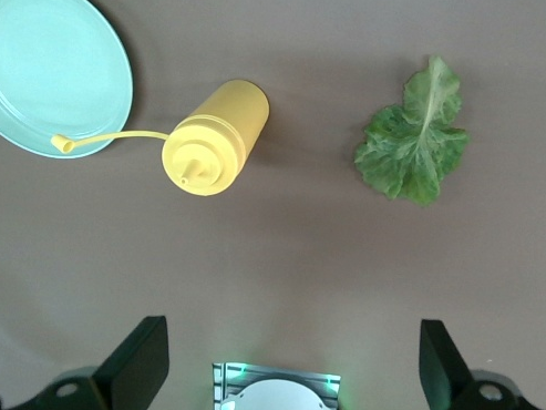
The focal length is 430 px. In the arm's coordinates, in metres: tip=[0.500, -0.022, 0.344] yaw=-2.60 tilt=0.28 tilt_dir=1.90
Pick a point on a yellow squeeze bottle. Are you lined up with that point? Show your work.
Yellow squeeze bottle: pixel (208, 146)
Spot straight below the gripper: (330, 110)
Error right in the image: about -0.087 m
Error up in the image: about 0.014 m, after correcting for the viewing angle (in raw pixels, the point is below the landing spot)
Image right, in the arm's axes = (cos(yaw), sin(yaw)) = (cos(-2.60), sin(-2.60)) = (-0.857, -0.516)
Image up, in the arm's axes = (-sin(yaw), cos(yaw)) = (0.516, -0.857)
Move = error right * image right + error up * image up = -0.087 * (-0.857, -0.516) + 0.014 * (0.516, -0.857) = (0.082, 0.033) m
Target = tip + move = (0.500, -0.022) + (0.082, 0.033) = (0.582, 0.011) m
Distance to move = sqrt(0.082^2 + 0.033^2) = 0.088 m
Lined up (within 0.02 m)? 0.088 >= 0.02, so no
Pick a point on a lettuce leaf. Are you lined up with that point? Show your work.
Lettuce leaf: pixel (410, 149)
Spot straight below the gripper: (330, 110)
Error right in the image: about 0.089 m
Error up in the image: about -0.040 m
Image right, in the arm's axes = (cos(yaw), sin(yaw)) = (cos(-2.60), sin(-2.60)) = (-0.857, -0.516)
Image up, in the arm's axes = (-sin(yaw), cos(yaw)) = (0.516, -0.857)
Move = error right * image right + error up * image up = 0.089 * (-0.857, -0.516) + (-0.040) * (0.516, -0.857) = (-0.097, -0.012) m
Target = tip + move = (0.500, -0.022) + (-0.097, -0.012) = (0.403, -0.034) m
Distance to move = sqrt((-0.097)^2 + (-0.012)^2) = 0.098 m
Lined up (within 0.02 m)? 0.098 >= 0.02, so no
